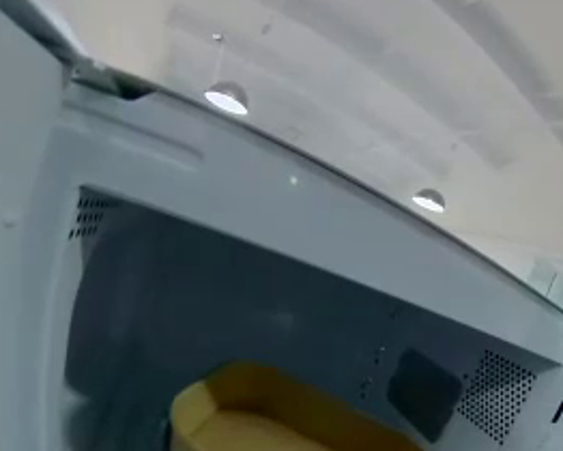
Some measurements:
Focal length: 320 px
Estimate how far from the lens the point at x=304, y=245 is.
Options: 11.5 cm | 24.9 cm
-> 11.5 cm
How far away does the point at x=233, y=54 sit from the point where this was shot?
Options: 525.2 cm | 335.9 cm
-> 525.2 cm
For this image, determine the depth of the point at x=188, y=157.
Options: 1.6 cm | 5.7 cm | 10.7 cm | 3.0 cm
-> 10.7 cm
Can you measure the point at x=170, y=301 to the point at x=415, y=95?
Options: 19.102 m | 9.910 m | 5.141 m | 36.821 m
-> 5.141 m
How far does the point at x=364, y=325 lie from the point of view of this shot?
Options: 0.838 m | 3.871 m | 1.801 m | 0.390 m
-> 0.390 m
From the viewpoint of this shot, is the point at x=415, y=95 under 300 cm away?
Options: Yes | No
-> No
